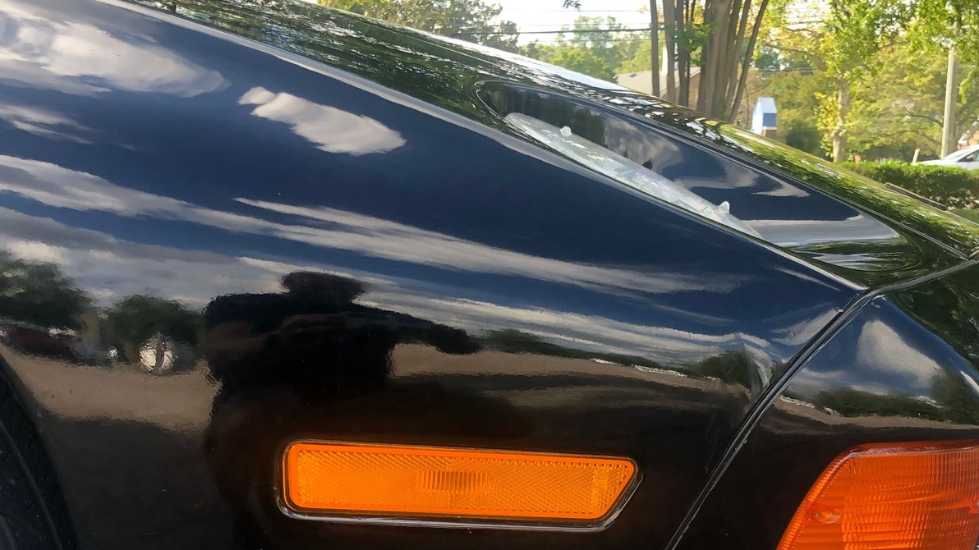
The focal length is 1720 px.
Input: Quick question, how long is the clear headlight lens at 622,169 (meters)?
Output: close to 0.189 m
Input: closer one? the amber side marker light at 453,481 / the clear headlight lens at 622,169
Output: The amber side marker light is nearer the lens.
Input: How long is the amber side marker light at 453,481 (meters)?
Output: It's 0.205 m long.
